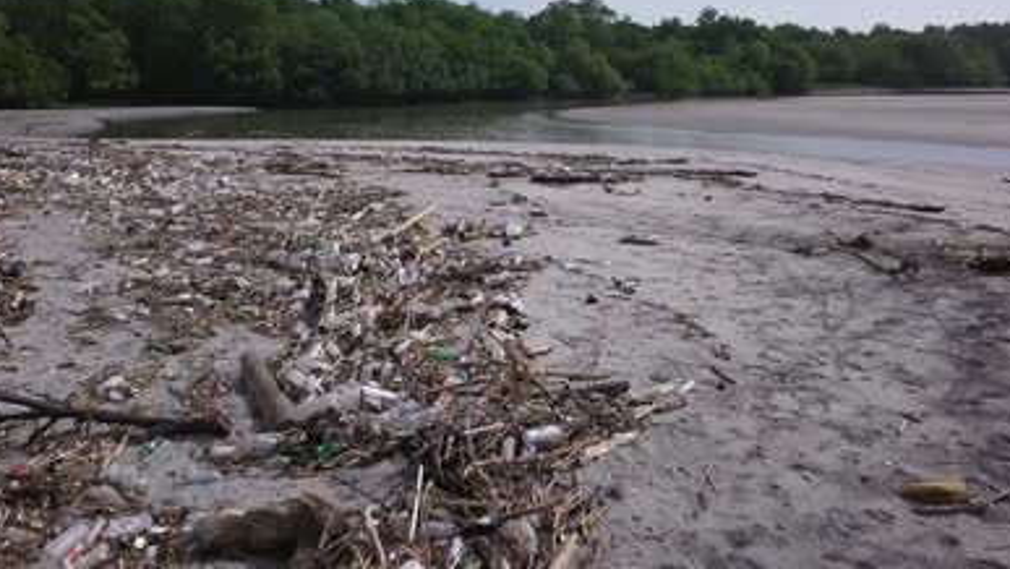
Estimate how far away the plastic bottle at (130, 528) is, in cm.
436.3
